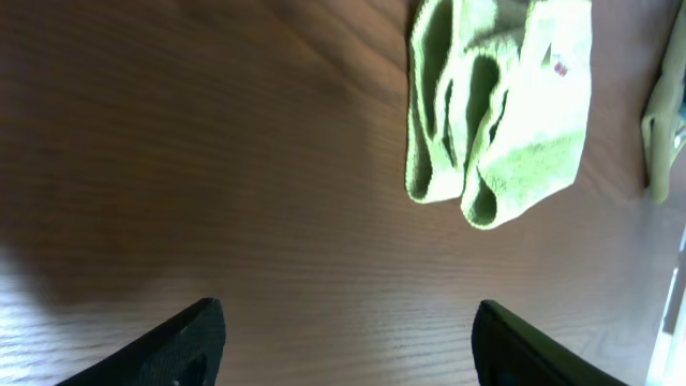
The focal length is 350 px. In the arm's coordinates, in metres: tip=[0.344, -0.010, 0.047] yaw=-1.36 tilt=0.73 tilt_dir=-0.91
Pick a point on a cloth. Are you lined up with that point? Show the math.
Cloth: pixel (501, 80)
Going straight down, the gripper lands at: (252, 258)
Offset right in the image ≈ 0.102 m
Offset up in the image ≈ 0.074 m
Image right, in the arm's axes = (cos(yaw), sin(yaw)) = (cos(-1.36), sin(-1.36)) = (0.209, -0.978)
Image up, in the arm's axes = (-sin(yaw), cos(yaw)) = (0.978, 0.209)
Move = offset right × image right + offset up × image up = 0.102 × (0.209, -0.978) + 0.074 × (0.978, 0.209) = (0.094, -0.084) m
New position = tip + move = (0.344, -0.010) + (0.094, -0.084) = (0.438, -0.094) m
Length of the move = √(0.094² + (-0.084)²) = 0.126 m
Lined up (within 0.02 m)? 0.126 ≥ 0.02, so no
